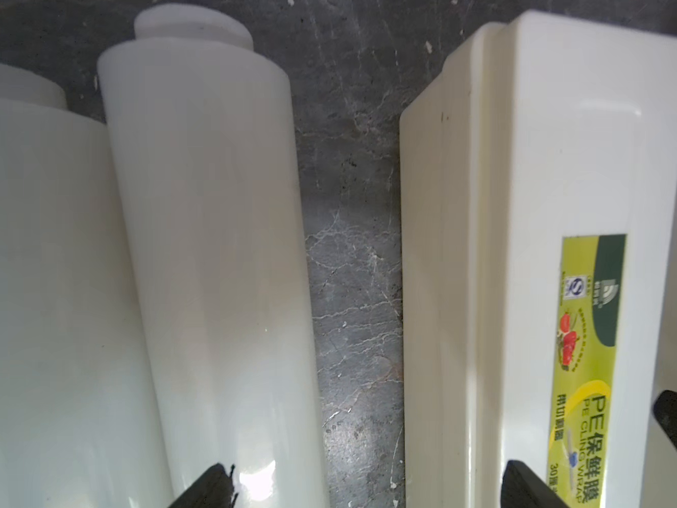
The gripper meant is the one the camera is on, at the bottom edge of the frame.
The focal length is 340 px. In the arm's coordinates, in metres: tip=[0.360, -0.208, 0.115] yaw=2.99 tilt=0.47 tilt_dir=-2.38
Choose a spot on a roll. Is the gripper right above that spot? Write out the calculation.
Roll: pixel (198, 100)
Where the gripper would land: (312, 372)
Offset right in the image ≈ -0.042 m
Offset up in the image ≈ 0.105 m
Image right, in the arm's axes = (cos(yaw), sin(yaw)) = (cos(2.99), sin(2.99)) = (-0.989, 0.151)
Image up, in the arm's axes = (-sin(yaw), cos(yaw)) = (-0.151, -0.989)
Move = offset right × image right + offset up × image up = -0.042 × (-0.989, 0.151) + 0.105 × (-0.151, -0.989) = (0.026, -0.110) m
New position = tip + move = (0.360, -0.208) + (0.026, -0.110) = (0.386, -0.318) m
Distance to move = √(0.026² + (-0.110)²) = 0.113 m
Lined up (within 0.02 m)? 0.113 ≥ 0.02, so no
